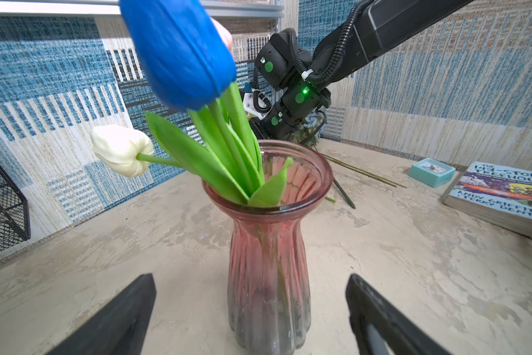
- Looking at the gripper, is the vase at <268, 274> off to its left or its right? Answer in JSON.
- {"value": "right"}
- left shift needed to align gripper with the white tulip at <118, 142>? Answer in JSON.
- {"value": true}
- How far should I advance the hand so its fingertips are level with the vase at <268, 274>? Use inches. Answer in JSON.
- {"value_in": 2.1}
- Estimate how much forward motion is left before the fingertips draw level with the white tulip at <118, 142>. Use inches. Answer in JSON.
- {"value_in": 2.8}
